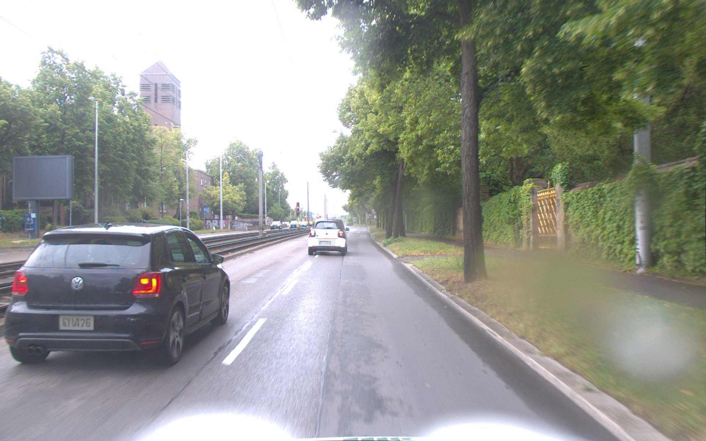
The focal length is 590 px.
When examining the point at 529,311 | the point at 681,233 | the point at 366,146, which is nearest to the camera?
the point at 529,311

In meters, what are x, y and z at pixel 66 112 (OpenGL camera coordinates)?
(-23.87, 8.15, -48.41)

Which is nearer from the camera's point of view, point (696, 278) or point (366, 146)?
point (696, 278)

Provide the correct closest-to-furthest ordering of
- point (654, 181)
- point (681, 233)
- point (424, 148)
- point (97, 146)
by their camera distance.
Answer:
1. point (681, 233)
2. point (654, 181)
3. point (424, 148)
4. point (97, 146)

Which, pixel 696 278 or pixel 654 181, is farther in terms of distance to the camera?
pixel 654 181

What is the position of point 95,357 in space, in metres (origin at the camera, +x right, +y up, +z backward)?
(-2.20, -1.12, -4.94)

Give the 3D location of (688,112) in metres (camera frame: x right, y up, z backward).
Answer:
(9.84, 2.97, -17.73)

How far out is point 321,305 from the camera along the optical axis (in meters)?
10.6

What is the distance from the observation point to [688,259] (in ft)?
43.6

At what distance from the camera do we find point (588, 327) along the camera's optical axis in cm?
704

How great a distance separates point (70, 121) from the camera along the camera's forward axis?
49040 millimetres

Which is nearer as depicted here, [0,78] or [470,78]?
[470,78]

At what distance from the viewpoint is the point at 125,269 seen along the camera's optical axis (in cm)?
513

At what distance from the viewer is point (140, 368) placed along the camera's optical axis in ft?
16.9

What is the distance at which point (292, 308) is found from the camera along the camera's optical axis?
10001 mm

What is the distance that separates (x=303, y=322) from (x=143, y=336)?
379 centimetres

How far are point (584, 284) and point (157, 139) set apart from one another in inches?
2272

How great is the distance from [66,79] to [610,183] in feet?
144

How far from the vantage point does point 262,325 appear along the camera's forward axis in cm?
862

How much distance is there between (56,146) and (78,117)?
11.7 feet

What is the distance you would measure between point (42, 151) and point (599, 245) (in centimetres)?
4314

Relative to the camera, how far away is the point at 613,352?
236 inches

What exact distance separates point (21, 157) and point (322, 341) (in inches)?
1747
